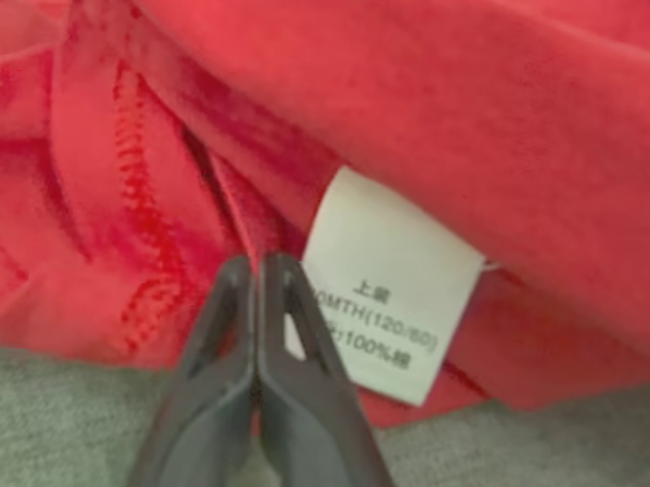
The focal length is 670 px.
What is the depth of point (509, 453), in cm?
11.0
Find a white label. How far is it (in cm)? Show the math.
Location: (390, 267)
Edge pixels: (304, 256), (459, 321)
Size in pixels = √((459 − 304)² + (321 − 256)²) = 168 px
Physical size ≈ 2.4 cm
Distance = focal length × physical size ÷ size in pixels = 670 × 2.4 ÷ 168 = 9.6 cm
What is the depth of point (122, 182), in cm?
10.3
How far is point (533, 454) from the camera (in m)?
0.111
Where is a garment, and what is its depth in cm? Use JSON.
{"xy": [634, 93], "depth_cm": 8.5}
